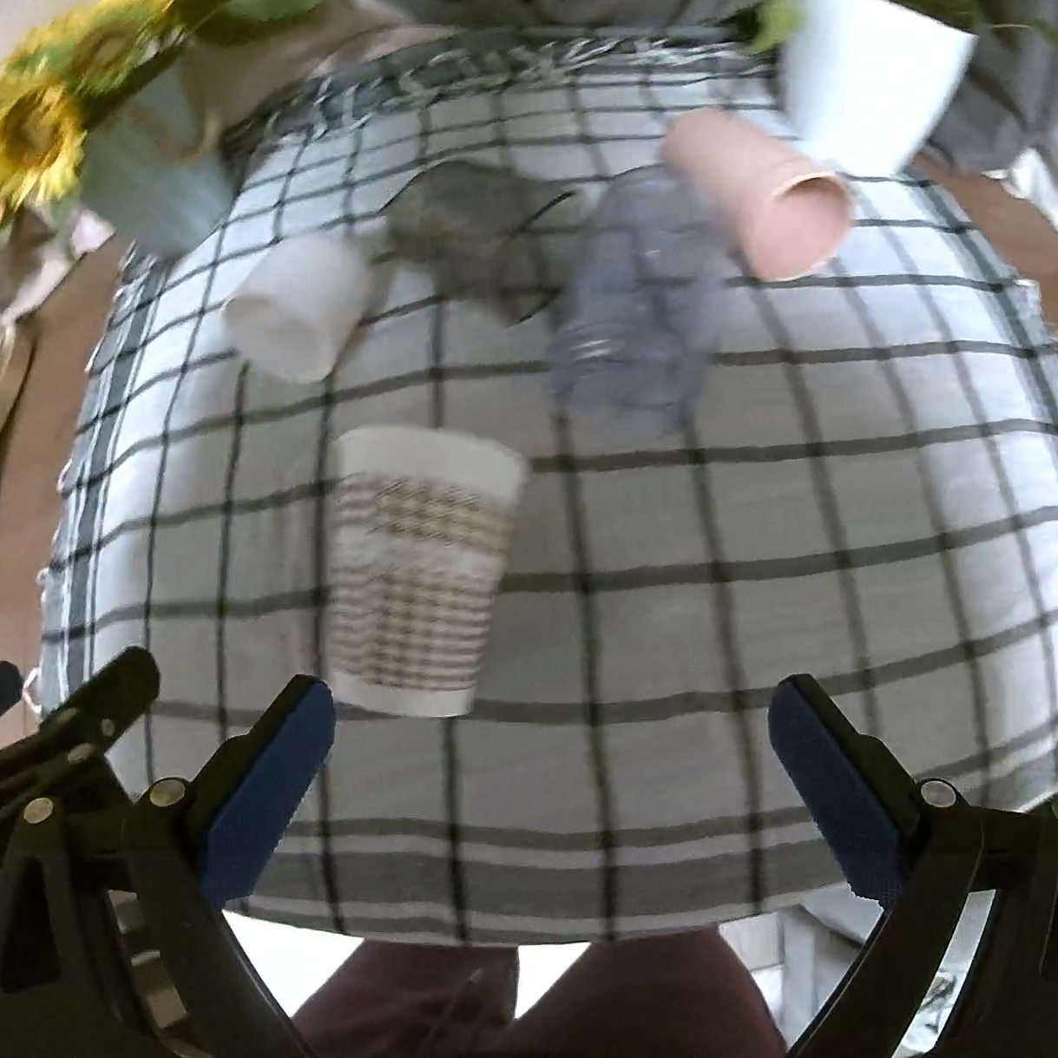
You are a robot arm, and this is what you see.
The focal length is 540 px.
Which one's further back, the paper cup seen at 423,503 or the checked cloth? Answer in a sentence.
Comparing the paper cup seen at 423,503 with the checked cloth, the object at greater depth is the checked cloth.
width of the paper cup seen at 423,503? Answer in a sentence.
The paper cup seen at 423,503 is roughly 0.060 metres across.
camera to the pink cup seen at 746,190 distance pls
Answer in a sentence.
Along the camera's viewing axis, the pink cup seen at 746,190 is 0.213 metres out.
